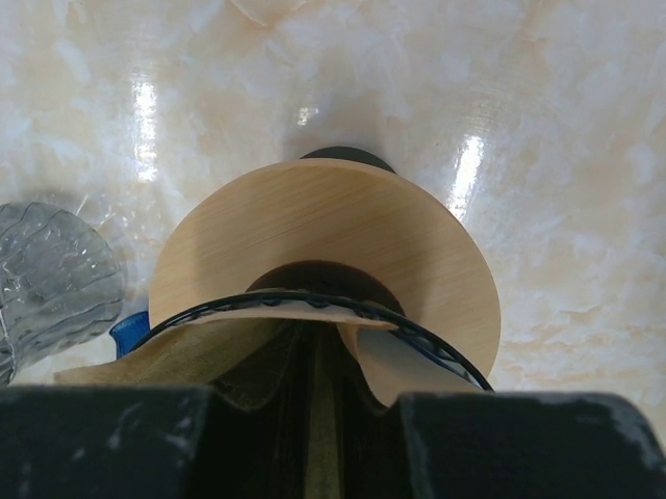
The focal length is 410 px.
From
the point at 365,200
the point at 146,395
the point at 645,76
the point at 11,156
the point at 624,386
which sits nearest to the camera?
the point at 146,395

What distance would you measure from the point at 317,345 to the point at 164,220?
22.0 centimetres

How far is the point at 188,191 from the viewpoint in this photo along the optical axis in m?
0.27

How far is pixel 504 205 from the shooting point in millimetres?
262

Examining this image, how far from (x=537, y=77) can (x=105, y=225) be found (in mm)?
295

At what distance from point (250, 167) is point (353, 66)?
0.09 meters

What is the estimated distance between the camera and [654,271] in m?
0.27

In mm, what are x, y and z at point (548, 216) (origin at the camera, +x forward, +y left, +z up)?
(262, -140, 23)

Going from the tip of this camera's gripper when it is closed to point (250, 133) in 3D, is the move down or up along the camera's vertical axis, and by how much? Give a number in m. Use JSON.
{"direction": "up", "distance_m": 0.095}

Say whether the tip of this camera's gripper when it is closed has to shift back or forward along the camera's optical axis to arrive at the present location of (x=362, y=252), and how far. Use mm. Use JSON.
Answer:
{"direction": "back", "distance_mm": 26}

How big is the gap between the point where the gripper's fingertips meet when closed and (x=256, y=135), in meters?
0.15

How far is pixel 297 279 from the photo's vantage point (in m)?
0.13

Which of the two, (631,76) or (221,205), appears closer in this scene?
(221,205)

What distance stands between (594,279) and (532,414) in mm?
295

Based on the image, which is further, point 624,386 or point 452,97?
point 624,386

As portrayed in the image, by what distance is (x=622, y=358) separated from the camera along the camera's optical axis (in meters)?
0.30

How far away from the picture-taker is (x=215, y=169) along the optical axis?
266 millimetres

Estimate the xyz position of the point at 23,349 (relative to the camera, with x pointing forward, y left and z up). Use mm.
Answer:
(226, 173, -54)

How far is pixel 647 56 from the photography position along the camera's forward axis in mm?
223

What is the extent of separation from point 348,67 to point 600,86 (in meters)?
0.14

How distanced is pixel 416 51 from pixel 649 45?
12.6 centimetres

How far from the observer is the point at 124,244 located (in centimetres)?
29.3

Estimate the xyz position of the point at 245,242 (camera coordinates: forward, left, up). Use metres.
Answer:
(0.126, 0.027, 0.003)

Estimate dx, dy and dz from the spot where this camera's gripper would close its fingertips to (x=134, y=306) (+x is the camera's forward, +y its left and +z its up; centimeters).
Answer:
(16.4, 14.9, -2.1)

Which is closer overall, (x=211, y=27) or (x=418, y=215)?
(x=418, y=215)

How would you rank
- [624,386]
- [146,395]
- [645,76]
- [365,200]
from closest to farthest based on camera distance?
[146,395], [365,200], [645,76], [624,386]

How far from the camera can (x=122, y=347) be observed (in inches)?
11.46
